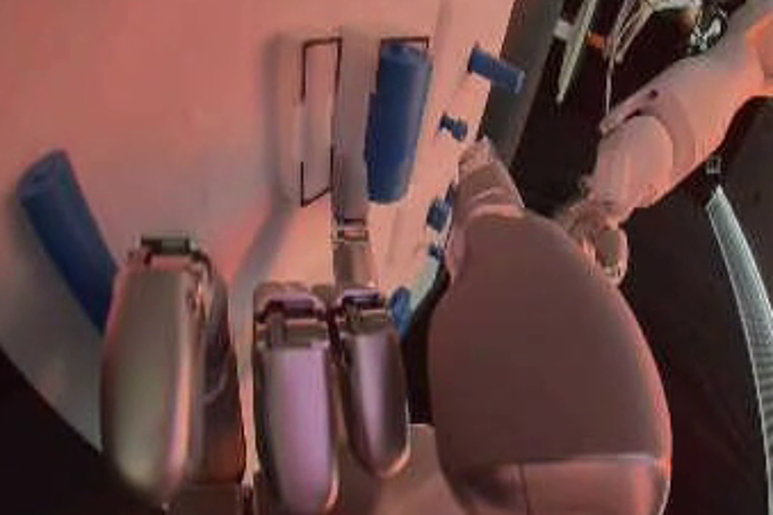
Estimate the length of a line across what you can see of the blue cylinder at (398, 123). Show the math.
Real size ≈ 2.4 cm
Opposite edges: (368, 118), (420, 128)
Size in pixels = sqrt((420 - 368)^2 + (128 - 118)^2) = 53 px
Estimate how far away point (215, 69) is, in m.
0.077
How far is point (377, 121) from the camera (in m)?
0.130
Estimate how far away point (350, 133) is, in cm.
12.5
